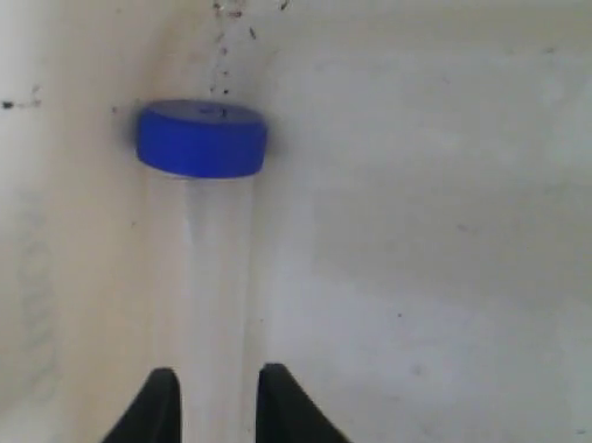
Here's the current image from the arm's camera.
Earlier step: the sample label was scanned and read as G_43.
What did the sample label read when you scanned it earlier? G_43
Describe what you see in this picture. A clear tube with a blue cap lies on a pale surface marked with dark specks, with two dark gripper fingers at the bottom edge of the view.
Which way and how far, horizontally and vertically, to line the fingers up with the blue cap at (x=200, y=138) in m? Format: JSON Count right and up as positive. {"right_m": -0.003, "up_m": 0.051}
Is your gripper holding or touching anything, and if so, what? The dark fingers are open around the clear tube and do not clearly grip it.
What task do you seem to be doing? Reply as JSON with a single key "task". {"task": "reaching for a clear tube to pick it up or handle it"}
